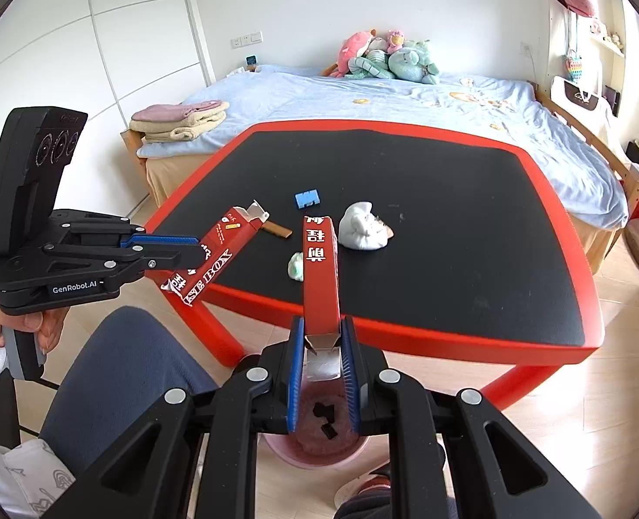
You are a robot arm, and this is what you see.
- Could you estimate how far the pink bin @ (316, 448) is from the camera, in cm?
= 50.2
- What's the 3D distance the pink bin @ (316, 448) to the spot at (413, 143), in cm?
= 69.4
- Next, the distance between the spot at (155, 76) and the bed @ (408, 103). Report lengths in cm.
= 155.3
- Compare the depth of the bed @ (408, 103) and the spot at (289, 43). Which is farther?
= spot at (289, 43)
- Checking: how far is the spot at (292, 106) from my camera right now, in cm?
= 93.6
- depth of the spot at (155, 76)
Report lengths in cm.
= 118.7
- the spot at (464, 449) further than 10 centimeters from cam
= nope
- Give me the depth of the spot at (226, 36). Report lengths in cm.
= 135.9
